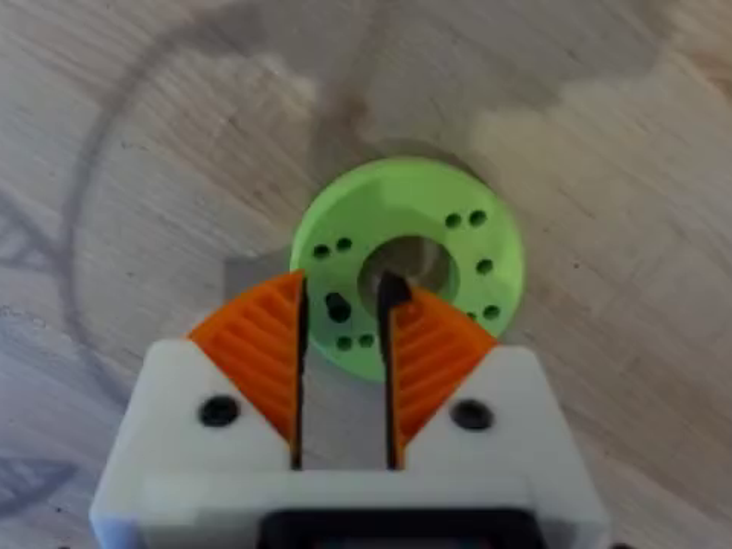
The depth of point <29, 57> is 0.186 metres.
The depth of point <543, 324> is 0.241 metres.
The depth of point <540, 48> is 0.201 metres.
